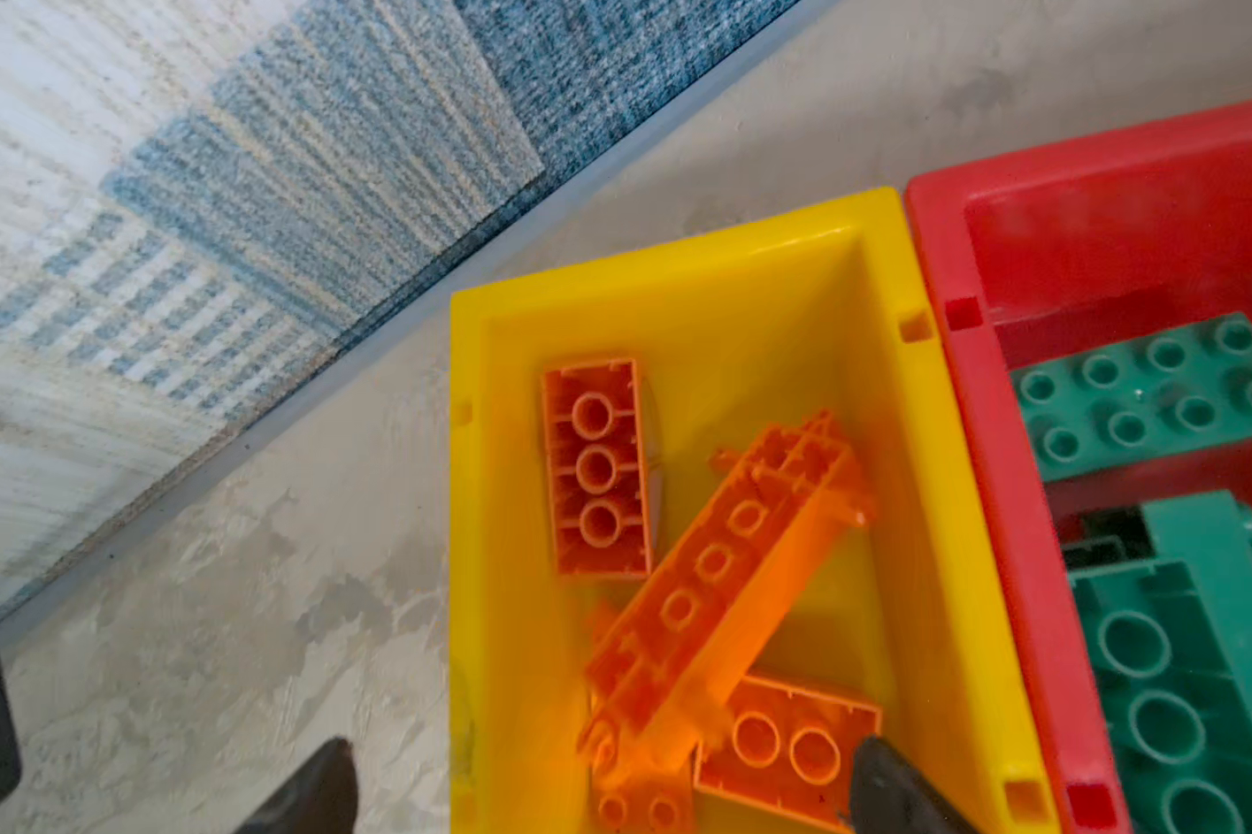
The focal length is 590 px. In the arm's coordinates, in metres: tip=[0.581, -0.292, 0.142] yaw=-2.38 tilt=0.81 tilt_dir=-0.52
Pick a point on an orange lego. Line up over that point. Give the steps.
Orange lego: pixel (779, 768)
Going straight down, the gripper lands at: (668, 710)
Gap right in the picture: about 0.026 m
Gap up in the picture: about -0.016 m
Picture right, in the arm's axes = (cos(yaw), sin(yaw)) = (cos(-2.38), sin(-2.38)) = (-0.724, -0.690)
Picture up, in the arm's axes = (-sin(yaw), cos(yaw)) = (0.690, -0.724)
Move = gap right * picture right + gap up * picture up = 0.026 * (-0.724, -0.690) + (-0.016) * (0.690, -0.724) = (-0.030, -0.006) m
Goal = tip + move = (0.581, -0.292) + (-0.030, -0.006) = (0.551, -0.298) m
Distance to move = sqrt((-0.030)^2 + (-0.006)^2) = 0.031 m
Lined up already (within 0.02 m)? 0.031 >= 0.02, so no
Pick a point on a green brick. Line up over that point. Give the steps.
Green brick: pixel (1186, 388)
Going straight down, the gripper lands at: (668, 710)
Gap right in the picture: about 0.142 m
Gap up in the picture: about 0.076 m
Picture right, in the arm's axes = (cos(yaw), sin(yaw)) = (cos(-2.38), sin(-2.38)) = (-0.724, -0.690)
Picture up, in the arm's axes = (-sin(yaw), cos(yaw)) = (0.690, -0.724)
Move = gap right * picture right + gap up * picture up = 0.142 * (-0.724, -0.690) + 0.076 * (0.690, -0.724) = (-0.050, -0.153) m
Goal = tip + move = (0.581, -0.292) + (-0.050, -0.153) = (0.531, -0.445) m
Distance to move = sqrt((-0.050)^2 + (-0.153)^2) = 0.161 m
Lined up already (within 0.02 m)? 0.161 >= 0.02, so no
